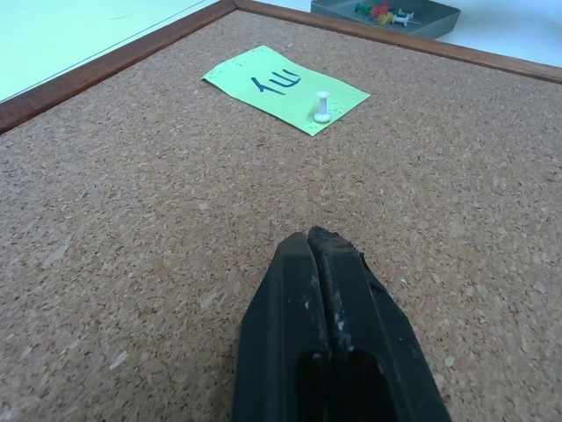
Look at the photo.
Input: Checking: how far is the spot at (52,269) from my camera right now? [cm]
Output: 10.1 centimeters.
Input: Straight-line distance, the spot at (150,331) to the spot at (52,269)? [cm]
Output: 3.8 centimeters.
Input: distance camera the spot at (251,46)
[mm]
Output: 210 millimeters.
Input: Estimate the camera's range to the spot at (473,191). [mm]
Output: 128 millimeters.
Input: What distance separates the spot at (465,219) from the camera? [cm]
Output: 11.9 centimeters.
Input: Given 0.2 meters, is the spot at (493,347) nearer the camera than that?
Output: Yes.
